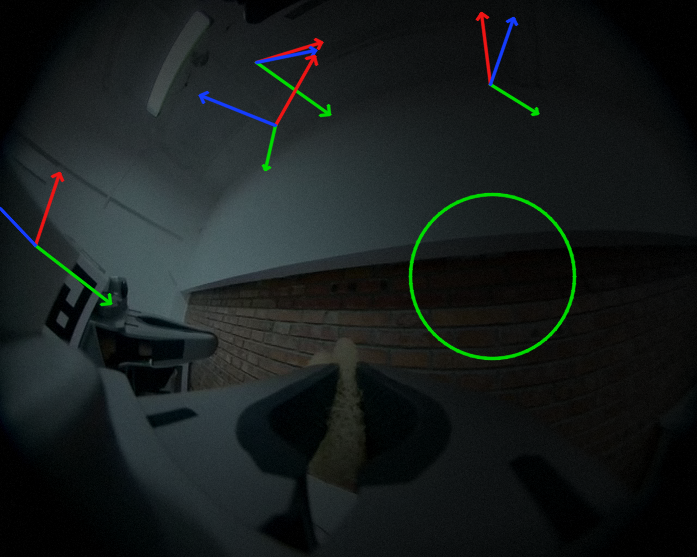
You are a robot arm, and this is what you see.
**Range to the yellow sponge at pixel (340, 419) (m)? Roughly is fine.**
Approx. 0.09 m

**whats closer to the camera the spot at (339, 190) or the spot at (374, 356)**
The spot at (374, 356)

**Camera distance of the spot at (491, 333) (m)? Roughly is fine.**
Approx. 0.35 m

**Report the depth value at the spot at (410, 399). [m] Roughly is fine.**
Approx. 0.06 m

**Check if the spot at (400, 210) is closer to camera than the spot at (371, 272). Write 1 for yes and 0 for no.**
1

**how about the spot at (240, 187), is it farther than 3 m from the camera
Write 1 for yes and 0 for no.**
0

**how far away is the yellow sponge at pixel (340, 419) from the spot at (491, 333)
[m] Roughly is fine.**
Approx. 0.46 m

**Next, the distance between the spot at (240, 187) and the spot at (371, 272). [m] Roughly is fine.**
Approx. 1.85 m

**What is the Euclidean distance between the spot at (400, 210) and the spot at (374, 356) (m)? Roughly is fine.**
Approx. 0.44 m

